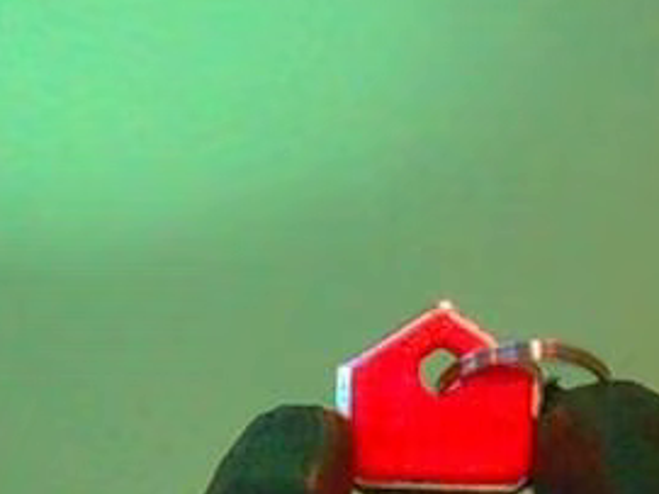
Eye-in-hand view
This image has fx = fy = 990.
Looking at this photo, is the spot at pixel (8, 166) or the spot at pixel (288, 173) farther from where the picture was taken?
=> The spot at pixel (8, 166)
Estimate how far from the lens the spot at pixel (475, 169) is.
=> 13.6 centimetres
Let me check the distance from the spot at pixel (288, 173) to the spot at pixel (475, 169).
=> 3.1 centimetres
